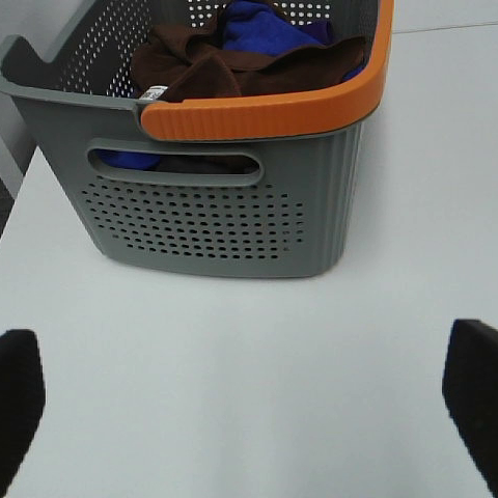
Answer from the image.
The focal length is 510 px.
[request] My fingers vs the dark reddish-brown towel at (223, 64): how far apart, left to right in cm? A rough figure will do.
[reply] I'd say 1 cm left.
[request] In the wrist-mounted camera's picture, how far above or below the tool's aim does the dark reddish-brown towel at (223, 64) appear in cm? A rough figure will do.
[reply] That's 4 cm up, gripper frame.
[request] In the direction the fingers point, how far is the dark reddish-brown towel at (223, 64) ahead of the jaws in cm? A rough figure will do.
[reply] The dark reddish-brown towel at (223, 64): 39 cm.
